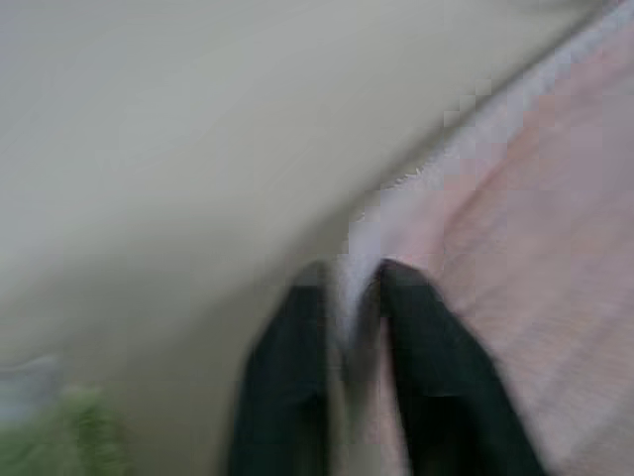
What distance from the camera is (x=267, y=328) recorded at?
72mm

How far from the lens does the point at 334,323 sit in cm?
8.1

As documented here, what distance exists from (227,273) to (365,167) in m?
0.060

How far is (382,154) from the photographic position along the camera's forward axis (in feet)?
0.446

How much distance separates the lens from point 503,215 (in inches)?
4.56

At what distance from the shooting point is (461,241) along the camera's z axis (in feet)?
0.368

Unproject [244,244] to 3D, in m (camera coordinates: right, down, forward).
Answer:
(-0.025, 0.002, 0.135)

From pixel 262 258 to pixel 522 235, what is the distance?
81 mm

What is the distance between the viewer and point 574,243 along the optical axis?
11.3 cm

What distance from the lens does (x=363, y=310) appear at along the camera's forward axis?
84 millimetres

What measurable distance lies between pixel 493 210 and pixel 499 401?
0.070 m

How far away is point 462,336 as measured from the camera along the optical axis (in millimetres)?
68

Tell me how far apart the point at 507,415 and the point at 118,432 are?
0.306 feet

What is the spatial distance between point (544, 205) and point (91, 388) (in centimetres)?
14.3

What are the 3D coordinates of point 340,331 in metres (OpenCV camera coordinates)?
(0.005, 0.019, 0.081)

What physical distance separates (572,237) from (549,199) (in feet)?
0.044

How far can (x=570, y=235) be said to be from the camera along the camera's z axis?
0.374ft

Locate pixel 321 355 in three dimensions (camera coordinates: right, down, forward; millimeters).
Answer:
(1, 19, 64)
